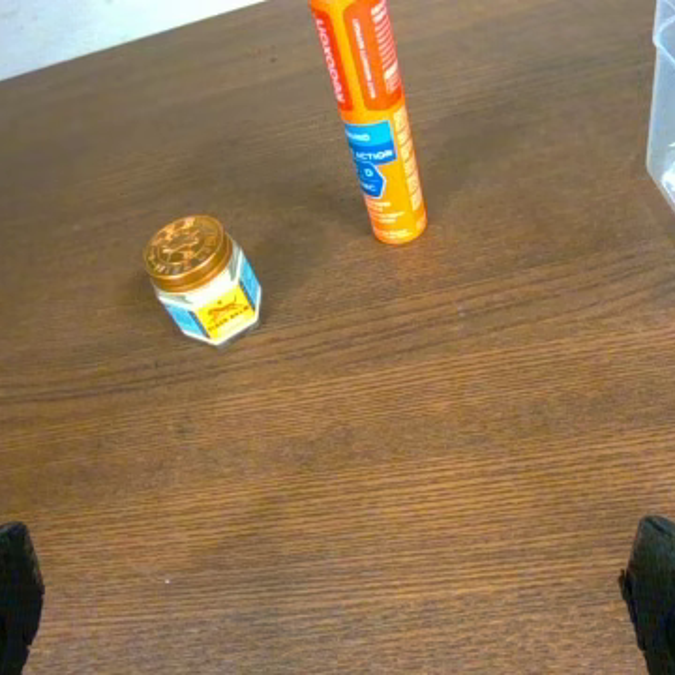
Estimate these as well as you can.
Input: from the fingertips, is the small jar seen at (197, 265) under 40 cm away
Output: yes
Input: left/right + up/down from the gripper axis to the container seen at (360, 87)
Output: right by 0.9 cm, then up by 5.6 cm
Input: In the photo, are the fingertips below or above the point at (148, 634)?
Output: above
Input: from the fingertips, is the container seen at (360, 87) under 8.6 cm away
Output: no
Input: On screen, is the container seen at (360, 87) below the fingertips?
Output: no
